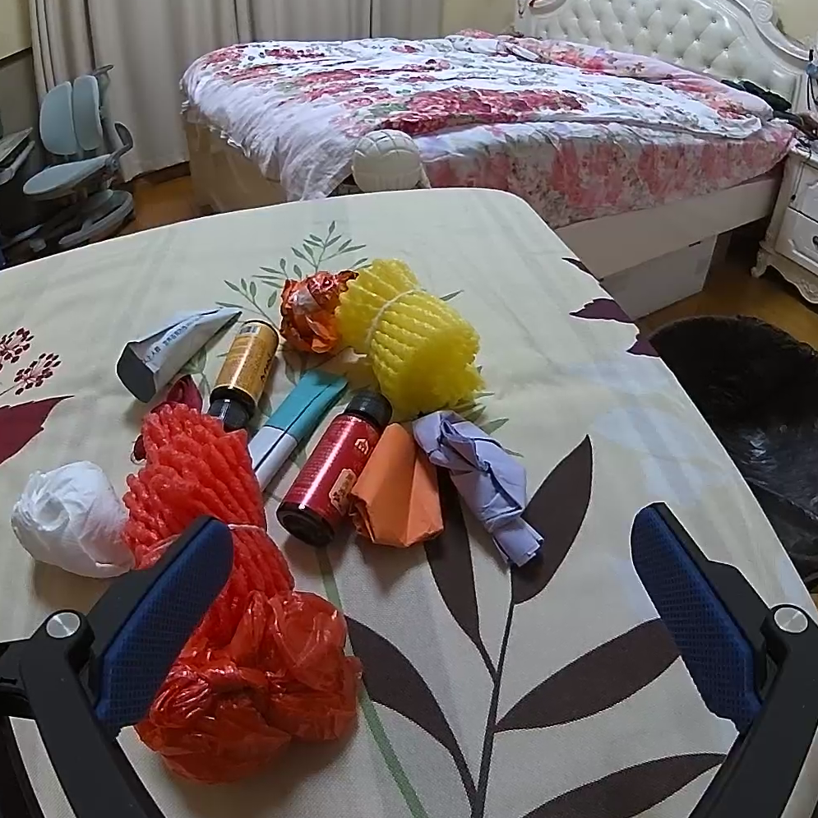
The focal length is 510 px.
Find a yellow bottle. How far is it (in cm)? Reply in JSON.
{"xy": [248, 362], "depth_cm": 23.7}
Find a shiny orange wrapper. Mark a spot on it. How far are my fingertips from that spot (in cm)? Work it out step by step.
Where the fingertips would meet: at (426, 507), depth ≈ 13.1 cm
Shiny orange wrapper: at (312, 309), depth ≈ 25.4 cm
Forward = object depth - fingertip depth = 25.4 - 13.1 = 12.3 cm
Right of the fingertips ≈ -5.9 cm
Down from the fingertips ≈ -6.9 cm
Distance = √(forward² + right² + down²) = √(12.3² + (-5.9)² + (-6.9)²) = 15.3 cm
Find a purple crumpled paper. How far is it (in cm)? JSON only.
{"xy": [477, 481], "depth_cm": 19.0}
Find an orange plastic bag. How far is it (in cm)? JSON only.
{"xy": [259, 686], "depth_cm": 11.3}
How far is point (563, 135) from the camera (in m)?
0.817
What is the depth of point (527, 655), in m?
0.155
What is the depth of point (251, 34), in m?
2.260
